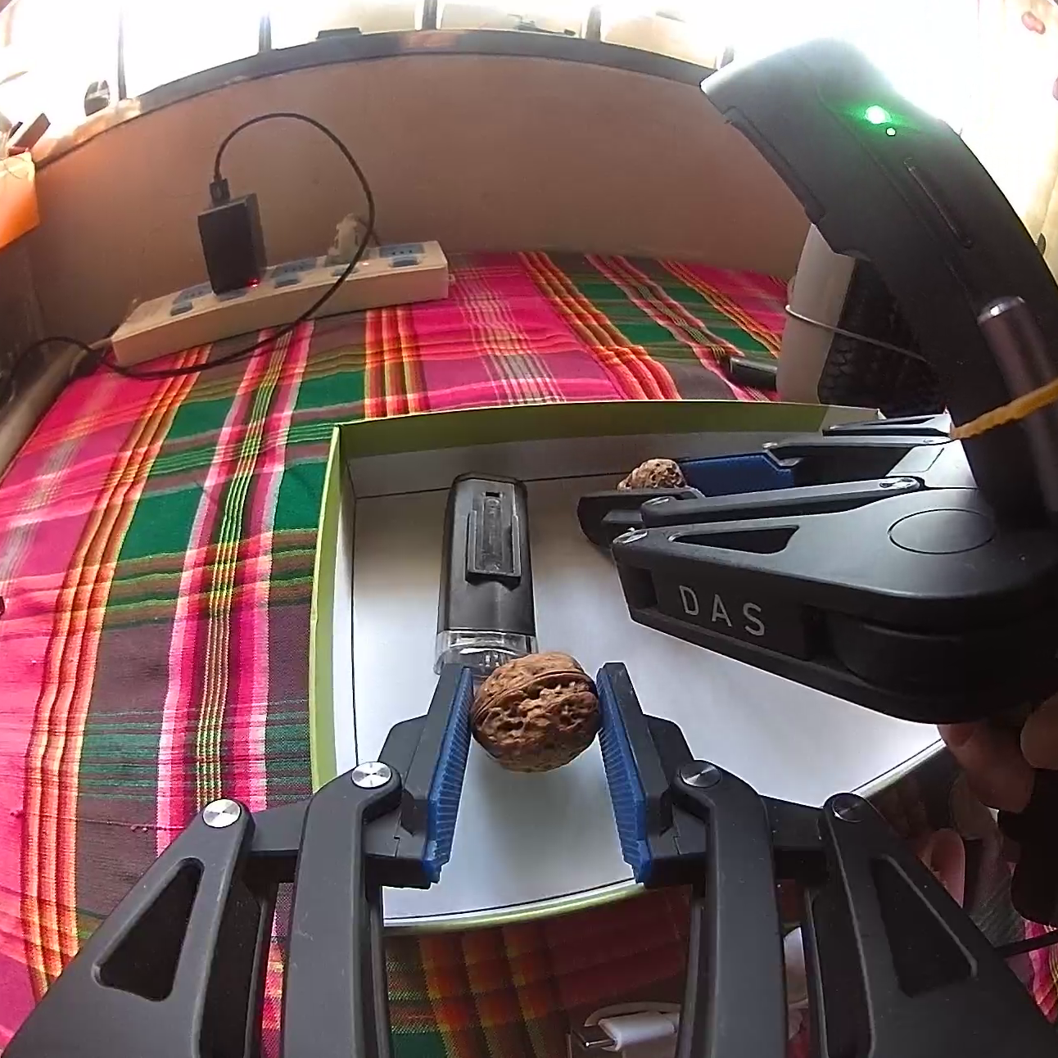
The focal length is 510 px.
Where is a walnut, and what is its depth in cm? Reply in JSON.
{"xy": [535, 721], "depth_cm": 10.1}
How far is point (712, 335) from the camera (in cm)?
31.1
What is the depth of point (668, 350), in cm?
28.0
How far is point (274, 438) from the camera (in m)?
0.202
